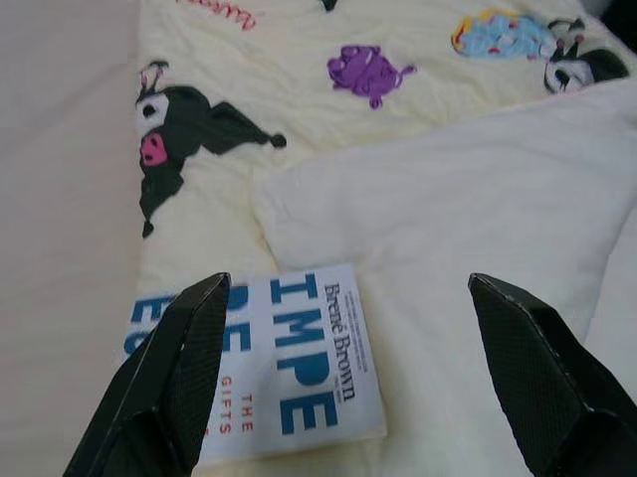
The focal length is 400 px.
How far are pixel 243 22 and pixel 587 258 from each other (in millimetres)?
522

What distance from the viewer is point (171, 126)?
0.448m

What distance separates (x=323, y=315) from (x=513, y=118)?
0.283 meters

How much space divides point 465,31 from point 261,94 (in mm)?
292

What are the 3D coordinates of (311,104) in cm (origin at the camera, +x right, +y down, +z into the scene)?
(-0.9, -16.1, 50.0)

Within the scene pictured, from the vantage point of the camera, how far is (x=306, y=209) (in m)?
0.379

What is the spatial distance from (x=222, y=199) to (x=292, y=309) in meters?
0.143

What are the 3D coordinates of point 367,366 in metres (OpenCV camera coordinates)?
(0.037, 0.100, 0.303)

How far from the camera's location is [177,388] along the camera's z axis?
7.3 cm

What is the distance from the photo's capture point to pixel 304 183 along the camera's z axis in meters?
0.393

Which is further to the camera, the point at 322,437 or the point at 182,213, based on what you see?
the point at 182,213

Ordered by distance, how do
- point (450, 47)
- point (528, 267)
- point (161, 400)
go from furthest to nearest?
point (450, 47)
point (528, 267)
point (161, 400)

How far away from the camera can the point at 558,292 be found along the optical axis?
32.5 cm

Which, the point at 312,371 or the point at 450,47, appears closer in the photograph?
the point at 312,371

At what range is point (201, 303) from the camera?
8.9 cm

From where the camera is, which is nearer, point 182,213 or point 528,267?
point 528,267

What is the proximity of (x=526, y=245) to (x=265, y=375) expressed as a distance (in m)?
0.241

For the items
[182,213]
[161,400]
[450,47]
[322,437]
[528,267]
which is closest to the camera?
[161,400]

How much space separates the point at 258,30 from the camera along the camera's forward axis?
568mm

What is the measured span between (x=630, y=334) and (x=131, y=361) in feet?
1.425

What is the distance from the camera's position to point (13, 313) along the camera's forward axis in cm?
39.1

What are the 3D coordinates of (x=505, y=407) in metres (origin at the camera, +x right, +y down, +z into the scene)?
(0.043, 0.040, 0.093)

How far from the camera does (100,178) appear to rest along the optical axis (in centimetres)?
47.7
